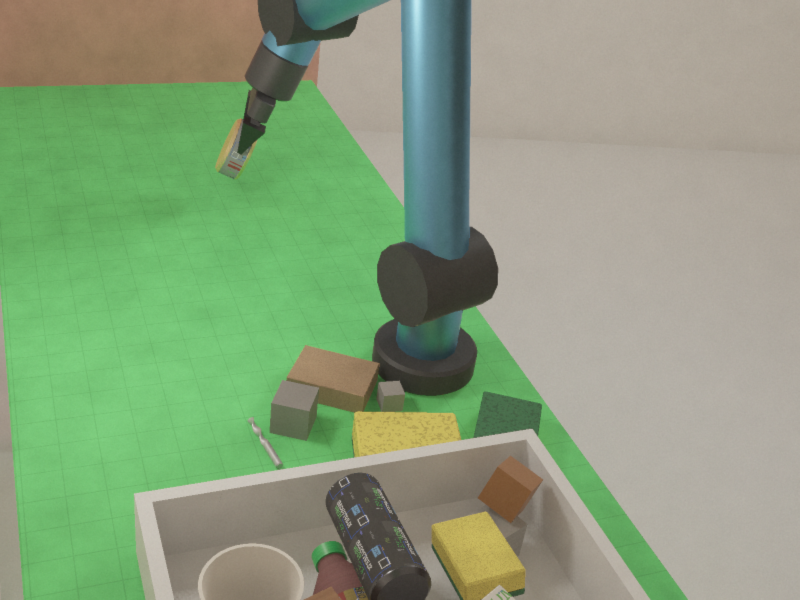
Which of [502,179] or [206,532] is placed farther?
[502,179]

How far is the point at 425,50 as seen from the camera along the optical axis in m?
1.022

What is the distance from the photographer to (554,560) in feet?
3.219

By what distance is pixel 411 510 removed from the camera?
3.329 feet

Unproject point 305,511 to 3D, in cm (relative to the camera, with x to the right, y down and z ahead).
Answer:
(-9.1, 20.3, 96.2)

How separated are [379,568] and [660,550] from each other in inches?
60.74

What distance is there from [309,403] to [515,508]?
10.12 inches

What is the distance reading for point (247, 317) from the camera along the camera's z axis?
4.157 ft

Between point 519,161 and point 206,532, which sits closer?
point 206,532

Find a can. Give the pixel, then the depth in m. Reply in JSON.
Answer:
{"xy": [376, 540], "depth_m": 0.831}

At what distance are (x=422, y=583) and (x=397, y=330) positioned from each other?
0.430m

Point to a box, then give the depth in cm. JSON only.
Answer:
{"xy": [336, 377], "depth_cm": 114.2}

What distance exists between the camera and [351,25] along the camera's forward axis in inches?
54.16

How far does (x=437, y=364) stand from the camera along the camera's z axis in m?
1.172

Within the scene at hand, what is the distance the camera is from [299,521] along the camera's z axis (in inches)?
38.05

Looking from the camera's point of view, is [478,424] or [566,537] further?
[478,424]

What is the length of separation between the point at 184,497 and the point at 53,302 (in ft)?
1.495

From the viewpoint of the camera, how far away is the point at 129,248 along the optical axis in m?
1.370

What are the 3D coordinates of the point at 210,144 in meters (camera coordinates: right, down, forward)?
(-0.315, -0.259, 1.668)
